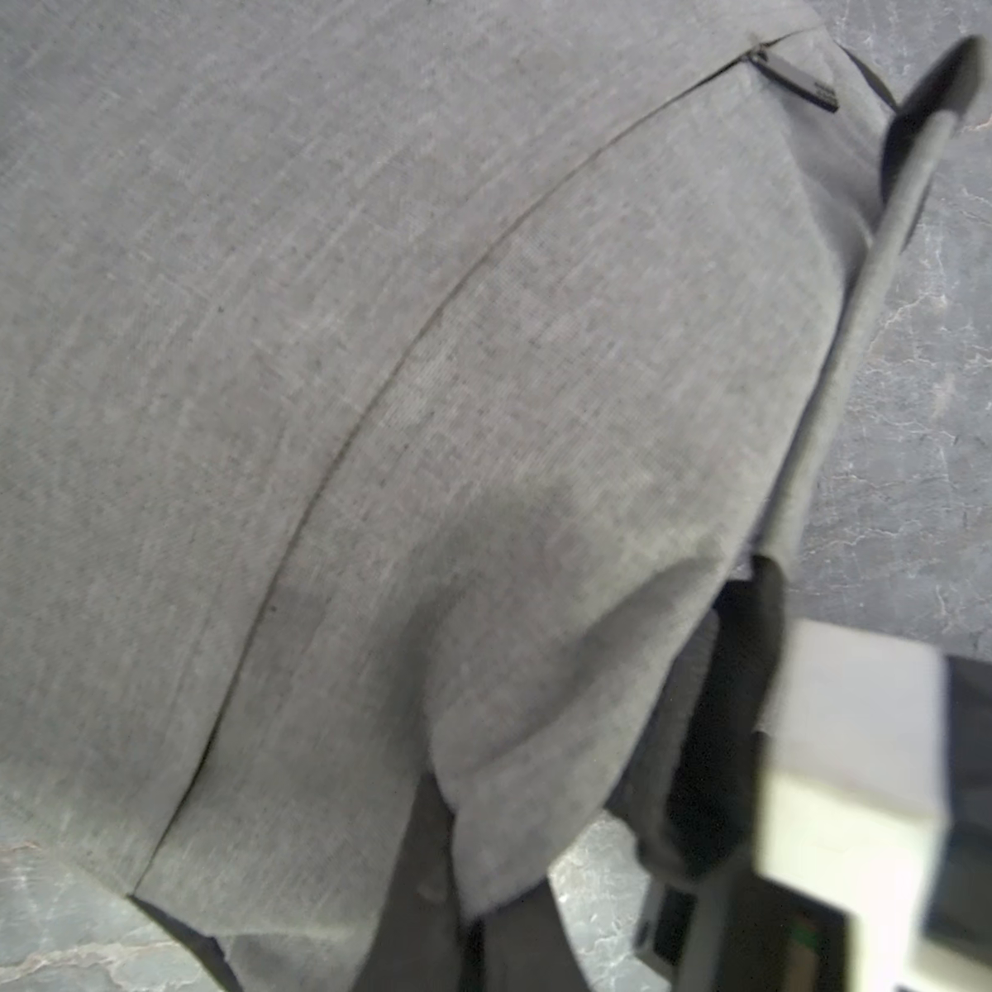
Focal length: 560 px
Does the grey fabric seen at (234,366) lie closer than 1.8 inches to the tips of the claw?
No.

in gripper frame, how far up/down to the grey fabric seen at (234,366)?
2.4 inches up.

